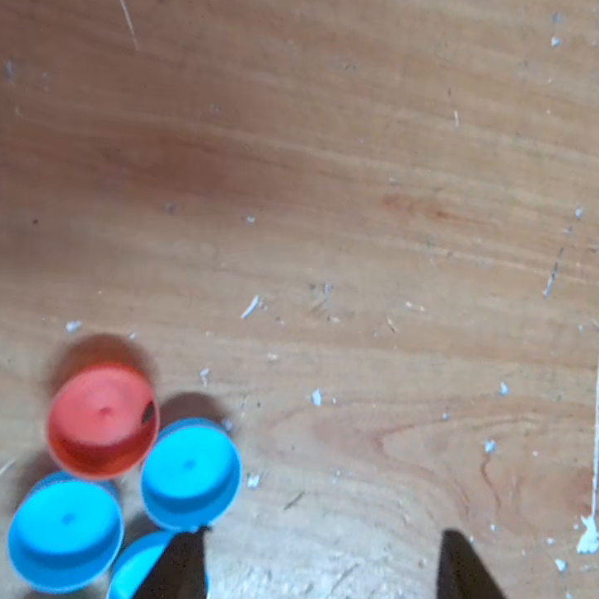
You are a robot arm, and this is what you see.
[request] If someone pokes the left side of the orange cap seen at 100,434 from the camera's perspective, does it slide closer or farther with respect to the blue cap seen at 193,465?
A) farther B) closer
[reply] B)
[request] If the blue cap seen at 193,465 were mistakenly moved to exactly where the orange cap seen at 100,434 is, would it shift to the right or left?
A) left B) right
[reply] A)
